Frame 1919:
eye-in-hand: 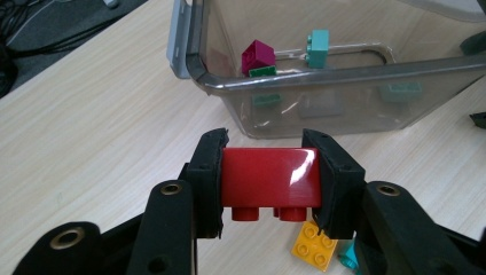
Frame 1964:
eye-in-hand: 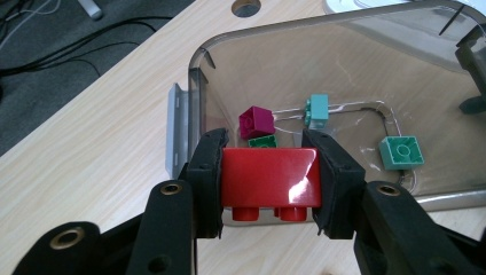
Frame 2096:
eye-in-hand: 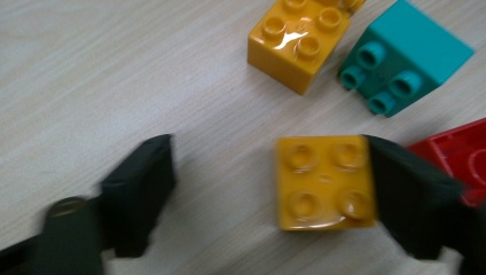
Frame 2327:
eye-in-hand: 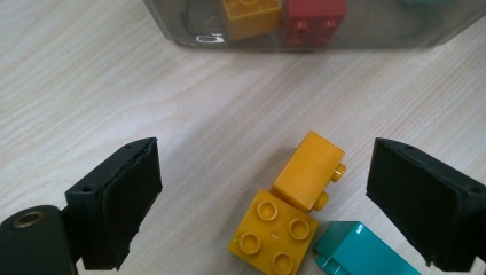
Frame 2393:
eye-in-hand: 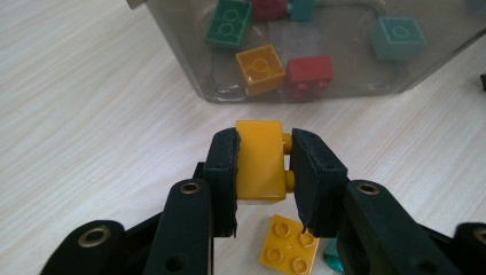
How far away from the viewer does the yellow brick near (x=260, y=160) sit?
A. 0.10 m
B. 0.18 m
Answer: A
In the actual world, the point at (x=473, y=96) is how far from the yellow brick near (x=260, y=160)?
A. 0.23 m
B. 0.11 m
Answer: A
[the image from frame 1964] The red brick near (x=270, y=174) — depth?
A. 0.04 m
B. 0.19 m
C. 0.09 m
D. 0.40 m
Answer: C
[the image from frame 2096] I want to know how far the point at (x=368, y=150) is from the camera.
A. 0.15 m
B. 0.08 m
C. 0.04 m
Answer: B
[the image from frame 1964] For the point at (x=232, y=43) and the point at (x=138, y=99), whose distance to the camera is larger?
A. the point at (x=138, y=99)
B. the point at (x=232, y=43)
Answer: A
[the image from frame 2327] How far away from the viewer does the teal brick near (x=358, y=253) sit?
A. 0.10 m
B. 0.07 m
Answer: A
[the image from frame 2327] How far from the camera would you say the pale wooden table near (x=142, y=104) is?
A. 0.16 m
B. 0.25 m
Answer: A
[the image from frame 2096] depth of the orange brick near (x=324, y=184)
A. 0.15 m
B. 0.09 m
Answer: B
